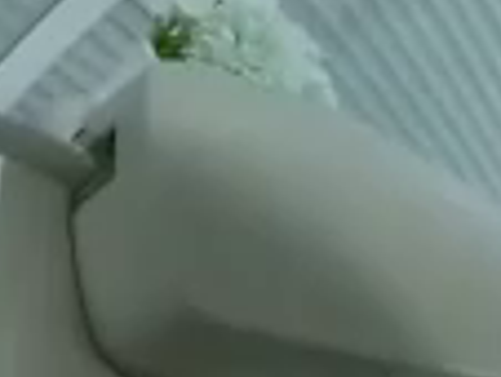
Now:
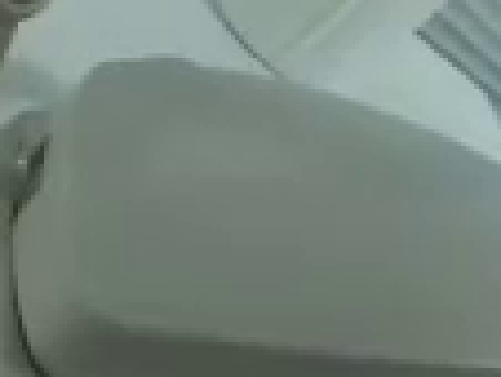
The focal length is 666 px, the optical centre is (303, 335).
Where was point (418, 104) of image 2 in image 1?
hidden
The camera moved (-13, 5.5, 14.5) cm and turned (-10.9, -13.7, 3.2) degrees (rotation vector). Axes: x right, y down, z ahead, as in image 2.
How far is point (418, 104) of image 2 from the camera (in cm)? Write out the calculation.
Same point in image 1: hidden, so can't triangulate
Depth ≈ 40.3 cm
